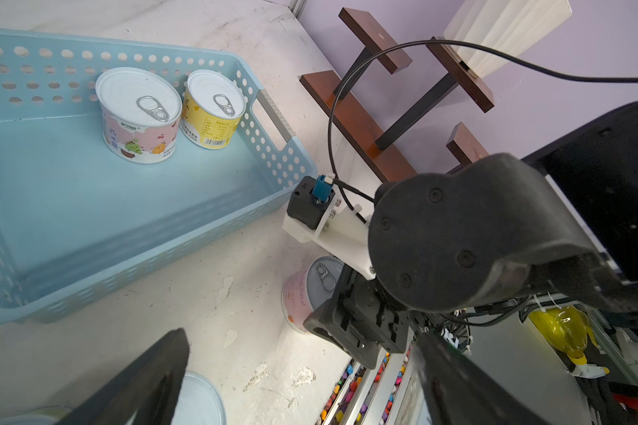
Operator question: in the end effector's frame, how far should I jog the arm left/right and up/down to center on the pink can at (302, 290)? Left: 0.1 in, down: 4.1 in.
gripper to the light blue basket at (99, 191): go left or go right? Left.
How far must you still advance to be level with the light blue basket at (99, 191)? 6.6 in.
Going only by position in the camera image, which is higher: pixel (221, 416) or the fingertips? The fingertips.
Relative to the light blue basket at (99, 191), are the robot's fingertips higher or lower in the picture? Lower.
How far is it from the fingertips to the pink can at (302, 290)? 6.6 in.
